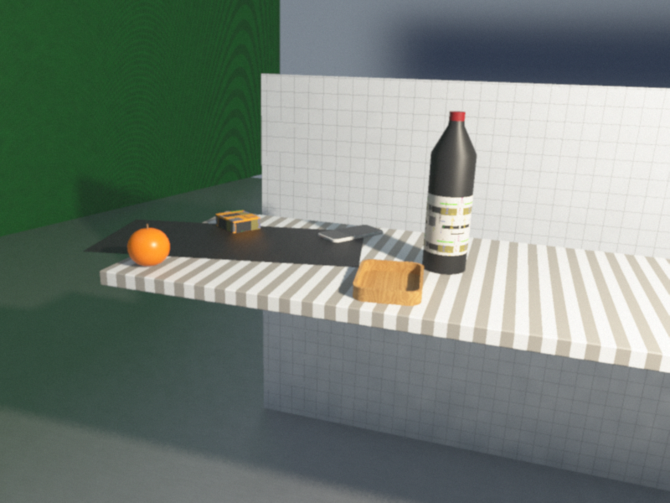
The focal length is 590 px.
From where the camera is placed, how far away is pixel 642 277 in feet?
3.860

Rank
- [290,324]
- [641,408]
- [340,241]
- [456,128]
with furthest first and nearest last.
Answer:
[290,324] → [641,408] → [340,241] → [456,128]

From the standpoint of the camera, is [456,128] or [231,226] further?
[231,226]

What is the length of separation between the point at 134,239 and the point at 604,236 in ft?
3.936

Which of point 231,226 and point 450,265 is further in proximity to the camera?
point 231,226

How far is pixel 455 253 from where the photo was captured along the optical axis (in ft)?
3.766

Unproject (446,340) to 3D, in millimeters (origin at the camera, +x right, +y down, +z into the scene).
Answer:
(343, 274, 1800)

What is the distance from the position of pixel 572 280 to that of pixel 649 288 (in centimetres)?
13.8

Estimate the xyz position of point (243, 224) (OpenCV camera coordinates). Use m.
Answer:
(-0.219, -0.065, 1.403)

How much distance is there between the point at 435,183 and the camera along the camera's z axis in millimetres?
1122

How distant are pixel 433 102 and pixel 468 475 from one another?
3.610 ft

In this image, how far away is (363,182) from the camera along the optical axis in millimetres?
1737

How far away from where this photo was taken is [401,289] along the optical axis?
1.067m

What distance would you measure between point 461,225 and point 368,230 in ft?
1.078

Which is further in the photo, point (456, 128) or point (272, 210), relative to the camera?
point (272, 210)

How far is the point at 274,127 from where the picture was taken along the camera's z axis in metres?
1.771

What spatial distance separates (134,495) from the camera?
1.641 meters

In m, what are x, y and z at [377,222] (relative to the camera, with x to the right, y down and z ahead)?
(0.127, -0.087, 1.759)

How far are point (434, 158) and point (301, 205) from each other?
0.759 meters

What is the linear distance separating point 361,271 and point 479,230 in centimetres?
68.5

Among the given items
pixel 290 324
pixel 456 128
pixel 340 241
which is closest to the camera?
pixel 456 128

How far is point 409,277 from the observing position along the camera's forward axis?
113.2cm

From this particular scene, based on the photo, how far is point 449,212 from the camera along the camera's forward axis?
112.2 cm
